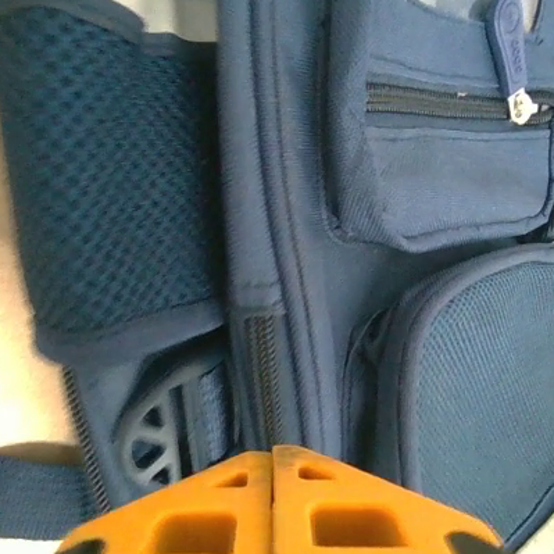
Say how far the tool tip is from the zip at x=386, y=97. Round it. ~9 cm.
Say how far the tool tip is from the woven fabric at x=108, y=121. Round it. ~7 cm.
